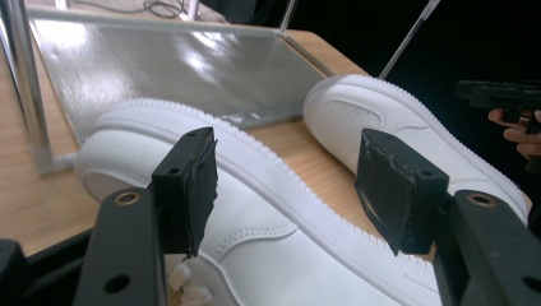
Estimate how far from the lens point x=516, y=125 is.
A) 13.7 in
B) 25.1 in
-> A
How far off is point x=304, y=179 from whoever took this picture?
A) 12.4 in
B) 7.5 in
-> A
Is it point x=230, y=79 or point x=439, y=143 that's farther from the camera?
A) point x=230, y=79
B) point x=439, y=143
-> A
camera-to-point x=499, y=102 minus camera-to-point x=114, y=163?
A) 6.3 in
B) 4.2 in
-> A
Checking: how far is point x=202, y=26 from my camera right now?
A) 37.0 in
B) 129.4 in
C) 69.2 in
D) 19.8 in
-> D
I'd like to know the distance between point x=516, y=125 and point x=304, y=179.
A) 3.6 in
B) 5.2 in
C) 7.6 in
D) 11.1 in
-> D
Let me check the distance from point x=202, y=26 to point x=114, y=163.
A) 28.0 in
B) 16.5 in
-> B
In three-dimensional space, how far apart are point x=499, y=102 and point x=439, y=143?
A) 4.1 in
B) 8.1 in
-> A
